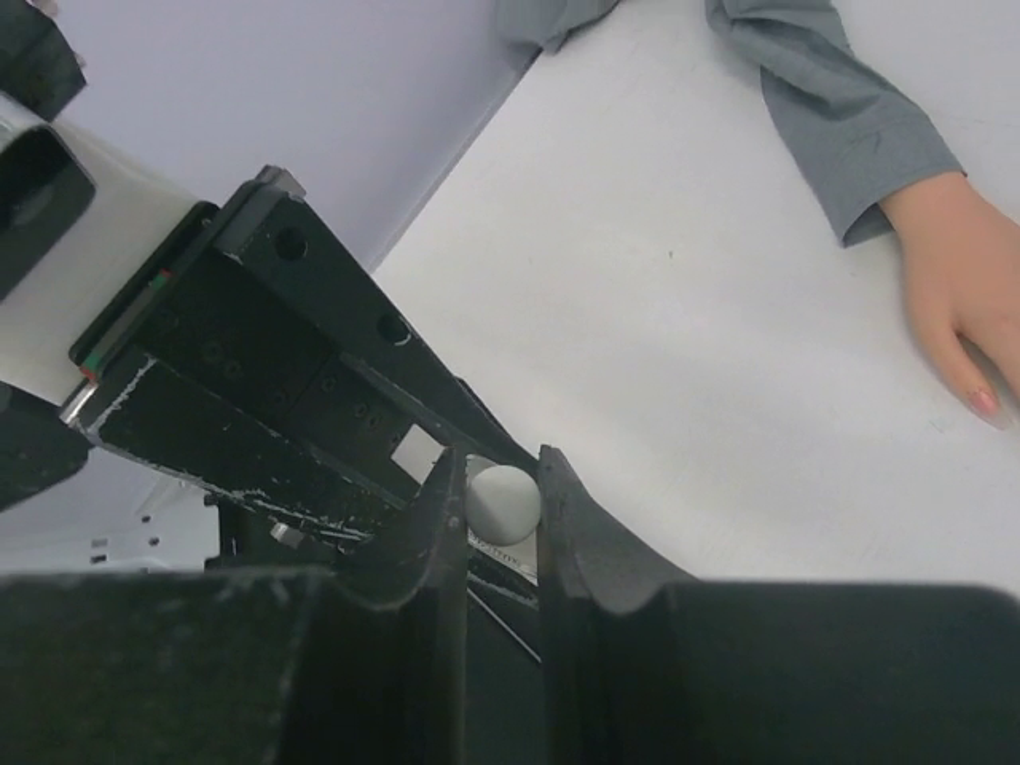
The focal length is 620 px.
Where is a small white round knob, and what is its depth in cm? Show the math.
Position in the image: (504, 501)
Edge pixels: (502, 466), (502, 545)
Apparent span = 545 − 466 = 79 px
Actual span ≈ 1.6 cm
Depth = focal length × actual span ÷ apparent span = 620 × 1.6 ÷ 79 = 12.6 cm
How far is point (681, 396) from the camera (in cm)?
44.9
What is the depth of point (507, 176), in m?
0.633
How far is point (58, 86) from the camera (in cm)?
11.7
